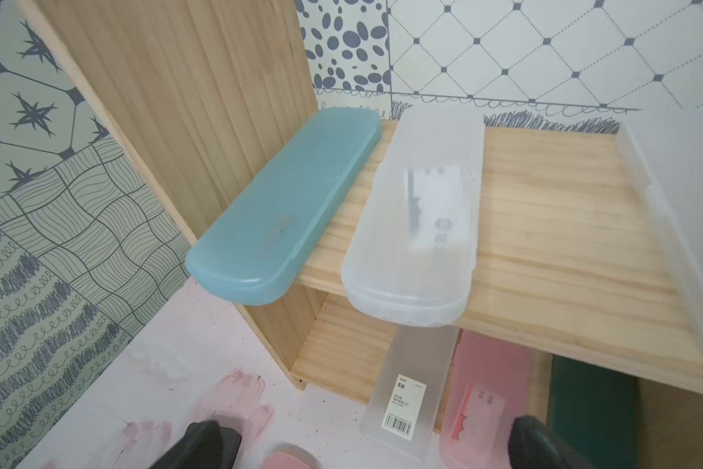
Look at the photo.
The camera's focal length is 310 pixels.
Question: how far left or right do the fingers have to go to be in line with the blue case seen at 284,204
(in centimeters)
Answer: Roughly 5.9 centimeters left for the blue case seen at 284,204.

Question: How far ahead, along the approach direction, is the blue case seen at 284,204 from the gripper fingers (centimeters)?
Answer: That'd be 15.6 centimeters.

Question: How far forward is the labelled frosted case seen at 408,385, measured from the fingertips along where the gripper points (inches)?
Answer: The labelled frosted case seen at 408,385: 7.2 inches.

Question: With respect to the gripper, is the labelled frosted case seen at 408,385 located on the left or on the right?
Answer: I'm going with right.

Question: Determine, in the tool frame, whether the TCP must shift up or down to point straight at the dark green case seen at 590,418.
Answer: To aim directly at the dark green case seen at 590,418, the end effector must shift, in its own frame, down.

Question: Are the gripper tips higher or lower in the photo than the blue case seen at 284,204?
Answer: In the photo, the gripper tips appear lower than the blue case seen at 284,204.

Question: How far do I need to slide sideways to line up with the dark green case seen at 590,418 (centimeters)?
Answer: Estimate: 22.0 centimeters right.

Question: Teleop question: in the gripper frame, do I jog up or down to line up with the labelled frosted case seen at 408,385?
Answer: In the tool frame, pointing straight at the labelled frosted case seen at 408,385 requires the gripper to move down.

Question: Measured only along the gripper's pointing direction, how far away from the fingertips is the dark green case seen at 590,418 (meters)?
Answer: The dark green case seen at 590,418: 0.143 meters.

